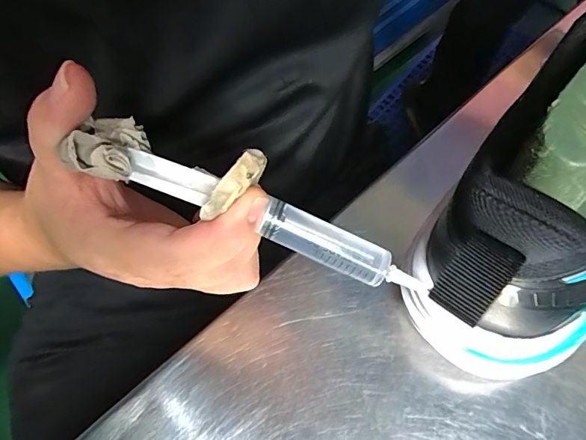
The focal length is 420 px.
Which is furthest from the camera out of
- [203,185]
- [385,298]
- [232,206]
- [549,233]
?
[385,298]

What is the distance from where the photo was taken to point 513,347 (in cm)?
17.6

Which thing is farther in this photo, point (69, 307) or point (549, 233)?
point (69, 307)

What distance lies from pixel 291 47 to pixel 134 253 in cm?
16.8

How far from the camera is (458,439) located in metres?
0.195

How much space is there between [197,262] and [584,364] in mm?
194

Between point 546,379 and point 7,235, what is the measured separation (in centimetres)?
28.4

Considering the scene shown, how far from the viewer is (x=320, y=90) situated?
280 millimetres

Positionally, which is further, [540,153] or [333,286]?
[333,286]

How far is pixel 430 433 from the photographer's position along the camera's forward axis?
0.197 meters

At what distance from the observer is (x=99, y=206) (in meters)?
0.176

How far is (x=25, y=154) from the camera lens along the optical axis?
0.865 feet

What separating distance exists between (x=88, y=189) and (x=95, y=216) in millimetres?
14

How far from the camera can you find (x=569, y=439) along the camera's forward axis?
191 millimetres

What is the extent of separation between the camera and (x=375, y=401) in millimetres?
206

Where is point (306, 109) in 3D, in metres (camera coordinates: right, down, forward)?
(0.009, -0.075, 0.283)

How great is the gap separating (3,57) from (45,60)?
0.059ft

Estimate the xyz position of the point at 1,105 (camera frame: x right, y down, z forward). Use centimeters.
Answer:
(-15.6, -6.1, 22.4)

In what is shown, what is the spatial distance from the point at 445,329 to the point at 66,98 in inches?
7.00

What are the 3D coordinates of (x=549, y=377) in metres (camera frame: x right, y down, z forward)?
(0.125, 0.077, 0.204)

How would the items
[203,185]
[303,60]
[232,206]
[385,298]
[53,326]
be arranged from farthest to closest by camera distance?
1. [53,326]
2. [303,60]
3. [385,298]
4. [203,185]
5. [232,206]

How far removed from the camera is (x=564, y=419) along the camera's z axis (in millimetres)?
195
